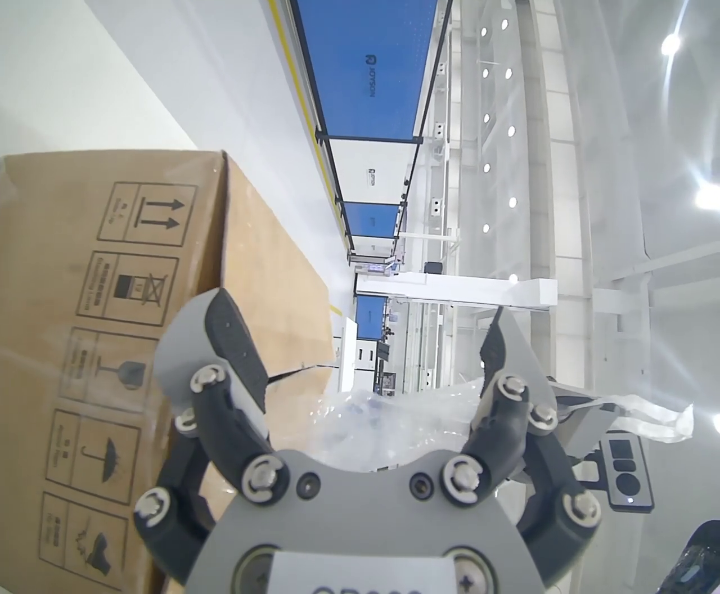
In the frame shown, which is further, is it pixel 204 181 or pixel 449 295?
pixel 449 295

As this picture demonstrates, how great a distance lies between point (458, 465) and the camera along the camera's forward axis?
6.0 centimetres

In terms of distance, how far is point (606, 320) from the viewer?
15.203 feet

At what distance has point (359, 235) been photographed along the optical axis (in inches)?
198.59

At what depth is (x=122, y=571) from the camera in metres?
0.099

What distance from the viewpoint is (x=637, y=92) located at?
12.103 feet

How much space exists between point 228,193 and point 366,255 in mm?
5551

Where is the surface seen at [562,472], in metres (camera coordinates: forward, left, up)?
(0.067, -0.052, -0.046)

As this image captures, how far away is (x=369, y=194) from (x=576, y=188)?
426.6 cm

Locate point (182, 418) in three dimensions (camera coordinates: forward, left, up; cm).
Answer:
(7.8, 5.5, -3.7)

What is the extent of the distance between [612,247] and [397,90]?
470.6cm

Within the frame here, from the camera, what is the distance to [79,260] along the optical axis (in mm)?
126

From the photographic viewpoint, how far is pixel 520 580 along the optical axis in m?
0.045

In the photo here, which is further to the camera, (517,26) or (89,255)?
(517,26)

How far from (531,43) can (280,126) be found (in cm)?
683.2

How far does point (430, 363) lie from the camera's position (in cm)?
692.8

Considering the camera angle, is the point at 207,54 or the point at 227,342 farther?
the point at 207,54

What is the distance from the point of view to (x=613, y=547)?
375.2 centimetres

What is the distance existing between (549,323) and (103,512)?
670.2 centimetres

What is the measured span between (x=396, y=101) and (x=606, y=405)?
2795 millimetres

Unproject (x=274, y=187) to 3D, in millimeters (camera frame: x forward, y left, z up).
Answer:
(1989, 685, 822)

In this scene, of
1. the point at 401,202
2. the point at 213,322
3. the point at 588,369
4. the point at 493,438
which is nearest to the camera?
the point at 493,438

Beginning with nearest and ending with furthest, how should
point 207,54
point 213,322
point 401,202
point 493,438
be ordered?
point 493,438 < point 213,322 < point 207,54 < point 401,202
